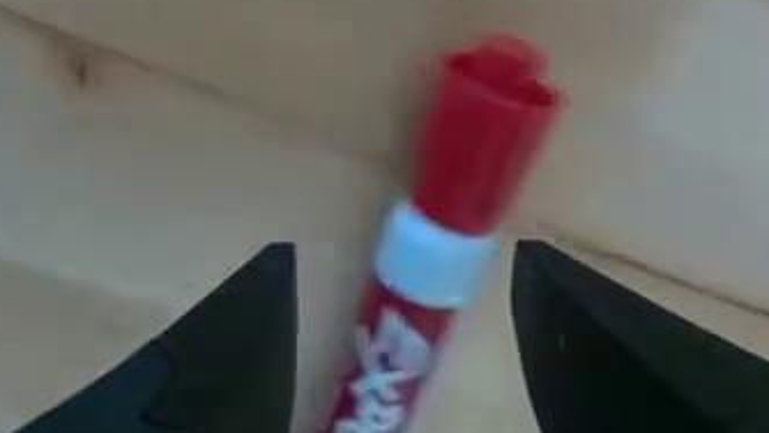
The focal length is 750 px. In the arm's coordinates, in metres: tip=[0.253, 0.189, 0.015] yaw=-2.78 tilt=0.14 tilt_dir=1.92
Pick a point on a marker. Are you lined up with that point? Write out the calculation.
Marker: at (498, 104)
Where the gripper would land: (413, 231)
Error right in the image ≈ 0.012 m
Error up in the image ≈ 0.023 m
Image right, in the arm's axes = (cos(yaw), sin(yaw)) = (cos(-2.78), sin(-2.78)) = (-0.935, -0.354)
Image up, in the arm's axes = (-sin(yaw), cos(yaw)) = (0.354, -0.935)
Move = error right × image right + error up × image up = 0.012 × (-0.935, -0.354) + 0.023 × (0.354, -0.935) = (-0.003, -0.026) m
Goal = tip + move = (0.253, 0.189) + (-0.003, -0.026) = (0.250, 0.163) m
Length of the move = √((-0.003)² + (-0.026)²) = 0.026 m
Lined up (within 0.02 m)? 0.026 ≥ 0.02, so no
